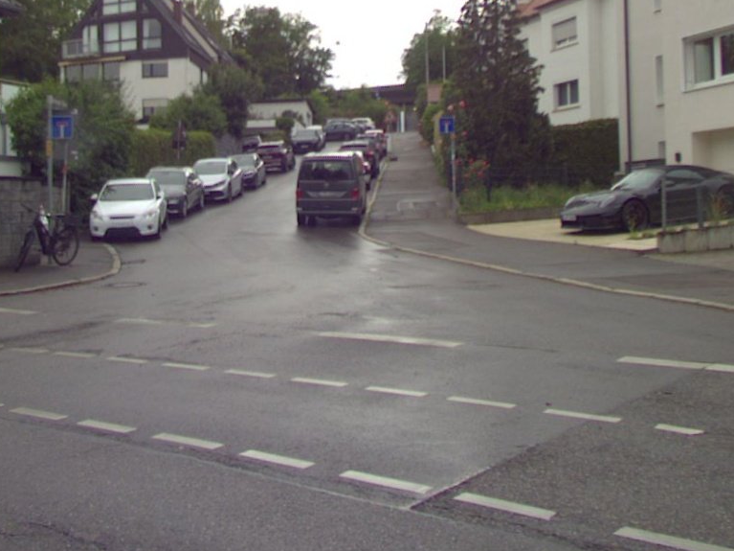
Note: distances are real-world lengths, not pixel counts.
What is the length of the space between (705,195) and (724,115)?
8.26 m

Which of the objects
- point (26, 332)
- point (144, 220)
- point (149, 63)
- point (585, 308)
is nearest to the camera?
point (26, 332)

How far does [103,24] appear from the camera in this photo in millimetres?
66466

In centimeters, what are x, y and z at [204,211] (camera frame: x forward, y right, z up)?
(3235, -562, 212)

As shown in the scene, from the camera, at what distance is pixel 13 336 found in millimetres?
10634

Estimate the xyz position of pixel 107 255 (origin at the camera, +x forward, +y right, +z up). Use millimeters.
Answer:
(21263, -5929, 434)

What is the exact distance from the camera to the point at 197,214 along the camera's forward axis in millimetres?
32217

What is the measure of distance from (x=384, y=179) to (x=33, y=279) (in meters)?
28.6

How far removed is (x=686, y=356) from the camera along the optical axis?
8.57 metres

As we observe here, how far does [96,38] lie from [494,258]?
55.1m

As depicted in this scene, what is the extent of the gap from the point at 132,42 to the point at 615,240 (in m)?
52.6

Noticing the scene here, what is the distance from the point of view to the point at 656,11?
31.8m

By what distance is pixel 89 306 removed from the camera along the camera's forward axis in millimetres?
13532

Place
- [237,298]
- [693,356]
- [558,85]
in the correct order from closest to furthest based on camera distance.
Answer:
1. [693,356]
2. [237,298]
3. [558,85]

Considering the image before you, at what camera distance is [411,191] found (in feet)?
127

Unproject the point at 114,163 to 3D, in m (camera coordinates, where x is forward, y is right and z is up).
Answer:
(27.98, -7.64, 3.27)

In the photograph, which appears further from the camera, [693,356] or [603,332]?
[603,332]

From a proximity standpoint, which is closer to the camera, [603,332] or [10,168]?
[603,332]

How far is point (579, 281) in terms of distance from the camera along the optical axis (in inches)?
595

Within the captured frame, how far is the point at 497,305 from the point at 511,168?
18.8 metres

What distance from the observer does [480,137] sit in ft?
102

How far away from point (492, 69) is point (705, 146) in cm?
689

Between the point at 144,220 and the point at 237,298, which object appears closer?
the point at 237,298
